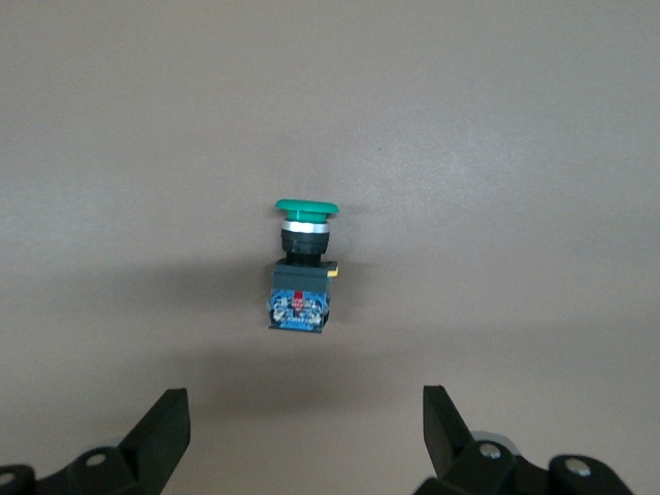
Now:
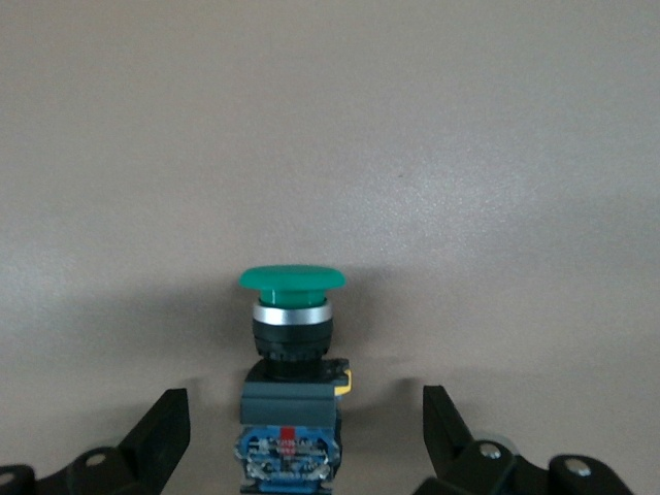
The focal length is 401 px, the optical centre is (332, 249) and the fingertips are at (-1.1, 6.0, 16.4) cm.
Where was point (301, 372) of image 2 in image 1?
[309, 263]
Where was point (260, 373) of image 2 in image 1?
[284, 262]
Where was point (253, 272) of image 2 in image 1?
[284, 200]
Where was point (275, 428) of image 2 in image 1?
[291, 292]
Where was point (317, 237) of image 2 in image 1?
[323, 184]
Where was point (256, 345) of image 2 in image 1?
[282, 245]
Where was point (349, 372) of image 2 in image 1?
[337, 266]
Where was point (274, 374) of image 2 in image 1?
[293, 262]
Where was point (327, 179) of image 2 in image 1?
[332, 147]
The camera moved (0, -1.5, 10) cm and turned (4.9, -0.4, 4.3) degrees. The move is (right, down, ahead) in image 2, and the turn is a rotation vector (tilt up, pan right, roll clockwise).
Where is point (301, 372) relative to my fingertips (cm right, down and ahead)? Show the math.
Same point in image 1: (309, 263)
Lens distortion: small
With the camera's turn undone = (309, 263) rotated by (-4.9, 0.4, -4.3) degrees = (314, 299)
Disparity in y = 299 - 372 = -73 px
Pixels from centre = 299 - 249 = 50 px
Depth = (focal length * move down - pixels from centre * move ahead) / disparity = (401 * (-1.5) - 50 * 10) / (-73) = (-601.5 - 500) / (-73) = -1101.5 / (-73) = 15.1 cm
Right of the camera = (x - centre x) * depth / focal length = (301 - 332) * 15.1 / 401 = -1.2 cm
Down from the camera = (y - centre y) * depth / focal length = (372 - 249) * 15.1 / 401 = 4.6 cm
From the fingertips = (right, down, depth) - fingertips = (-1.2, 4.6, 15.1) - (-1.1, 6.0, 16.4) = (-0.1, -1.4, -1.3) cm
Between the fingers? maybe
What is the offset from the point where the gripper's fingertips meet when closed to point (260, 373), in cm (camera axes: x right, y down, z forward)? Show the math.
Same point in image 1: (284, 262)
Lens distortion: small
With the camera's turn undone = (284, 262) rotated by (-4.9, 0.4, -4.3) degrees = (289, 300)
Disparity in y = 300 - 373 = -73 px
Pixels from centre = 300 - 249 = 51 px
Depth = (focal length * move down - pixels from centre * move ahead) / disparity = (401 * (-1.5) - 51 * 10) / (-73) = (-601.5 - 510) / (-73) = -1111.5 / (-73) = 15.2 cm
Right of the camera = (x - centre x) * depth / focal length = (260 - 332) * 15.2 / 401 = -2.7 cm
Down from the camera = (y - centre y) * depth / focal length = (373 - 249) * 15.2 / 401 = 4.7 cm
From the fingertips = (right, down, depth) - fingertips = (-2.7, 4.7, 15.2) - (-1.1, 6.0, 16.4) = (-1.6, -1.3, -1.2) cm
Between the fingers? maybe
